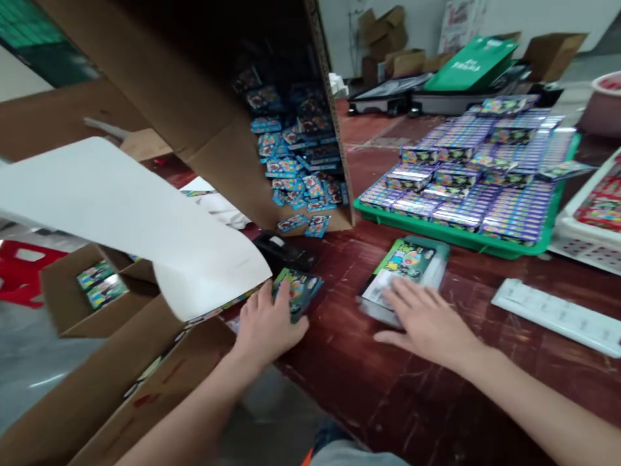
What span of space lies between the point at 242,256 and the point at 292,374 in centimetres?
33.6

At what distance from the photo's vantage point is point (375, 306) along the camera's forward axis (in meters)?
0.37

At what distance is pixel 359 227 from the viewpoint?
53.9 cm

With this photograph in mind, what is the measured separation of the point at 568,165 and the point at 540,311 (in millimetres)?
386

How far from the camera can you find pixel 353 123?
109.4 cm

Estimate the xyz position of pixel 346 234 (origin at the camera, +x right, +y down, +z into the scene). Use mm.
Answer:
(95, 4, 538)

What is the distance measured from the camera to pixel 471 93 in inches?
32.13

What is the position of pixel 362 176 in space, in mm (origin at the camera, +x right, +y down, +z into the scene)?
(179, -254, 691)

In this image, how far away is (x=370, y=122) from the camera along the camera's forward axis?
3.410ft

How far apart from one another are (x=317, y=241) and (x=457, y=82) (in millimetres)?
1104

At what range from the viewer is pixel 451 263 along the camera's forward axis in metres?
0.40

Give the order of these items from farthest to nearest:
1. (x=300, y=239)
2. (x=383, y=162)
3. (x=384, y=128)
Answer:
(x=384, y=128)
(x=383, y=162)
(x=300, y=239)

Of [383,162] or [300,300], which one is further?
[383,162]

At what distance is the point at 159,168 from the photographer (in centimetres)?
126.3

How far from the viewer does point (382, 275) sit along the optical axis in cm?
40.7

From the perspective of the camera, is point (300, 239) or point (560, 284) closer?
point (560, 284)

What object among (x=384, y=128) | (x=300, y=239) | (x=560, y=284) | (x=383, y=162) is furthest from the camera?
(x=384, y=128)

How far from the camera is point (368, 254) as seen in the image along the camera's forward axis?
18.65 inches

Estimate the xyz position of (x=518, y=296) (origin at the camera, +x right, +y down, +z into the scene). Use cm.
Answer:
(33.7, 13.8, 30.4)

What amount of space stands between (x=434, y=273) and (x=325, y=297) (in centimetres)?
22.6

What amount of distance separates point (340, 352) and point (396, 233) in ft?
1.11

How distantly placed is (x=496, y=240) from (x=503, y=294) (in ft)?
0.39
